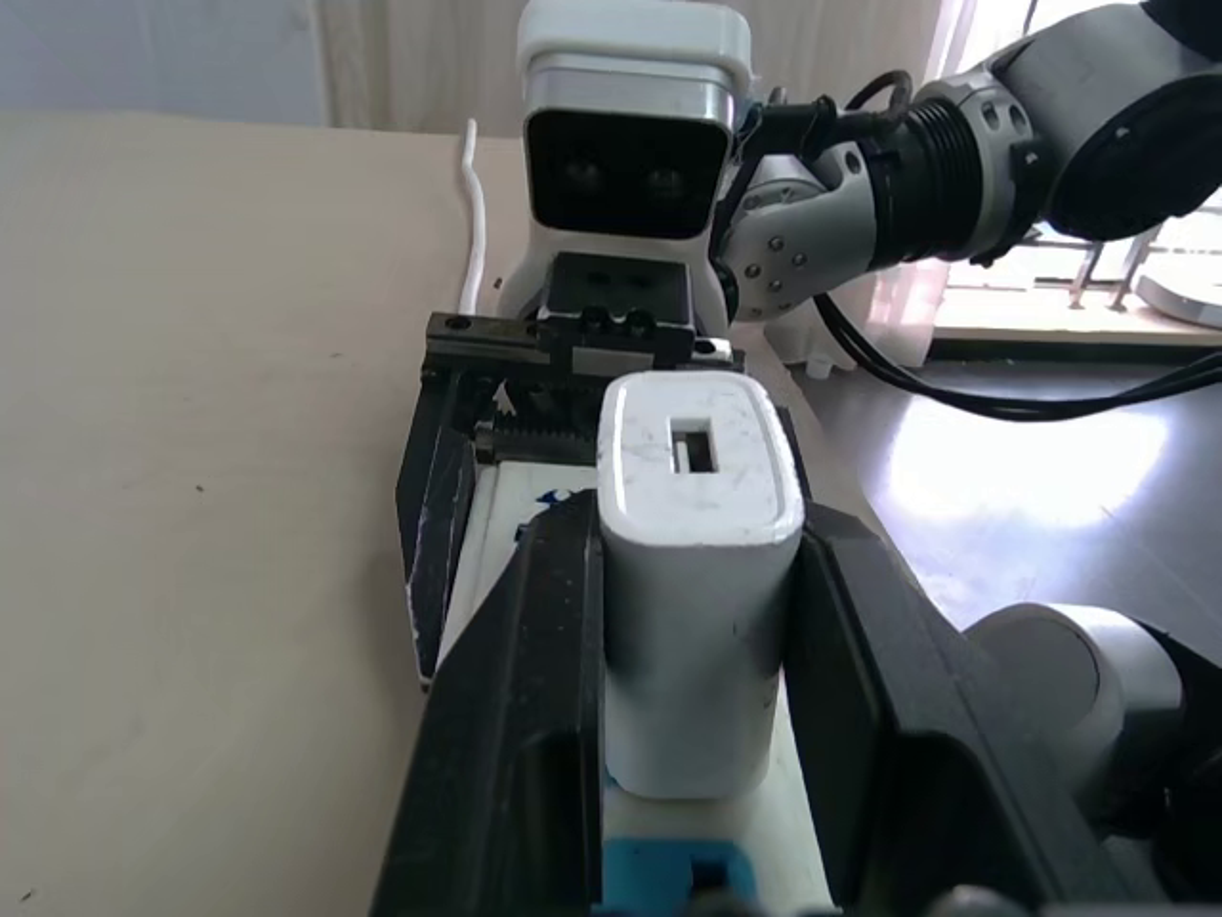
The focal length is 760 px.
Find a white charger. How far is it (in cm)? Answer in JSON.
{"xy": [697, 572], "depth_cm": 8.1}
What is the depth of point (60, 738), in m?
0.152
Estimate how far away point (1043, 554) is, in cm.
140.3
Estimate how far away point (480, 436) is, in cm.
18.4
